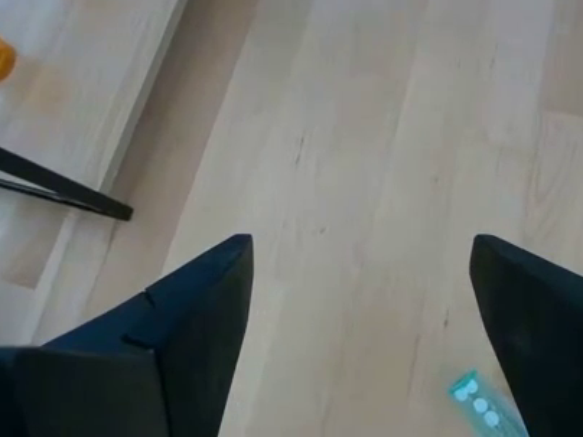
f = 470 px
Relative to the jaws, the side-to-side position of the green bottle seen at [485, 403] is 8.8 cm right.
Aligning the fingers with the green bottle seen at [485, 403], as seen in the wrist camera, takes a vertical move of 16.2 cm down.
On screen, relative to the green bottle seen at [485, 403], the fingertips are higher.
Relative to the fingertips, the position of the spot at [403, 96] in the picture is higher.
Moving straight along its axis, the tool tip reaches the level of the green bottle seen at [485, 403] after 11.8 cm.
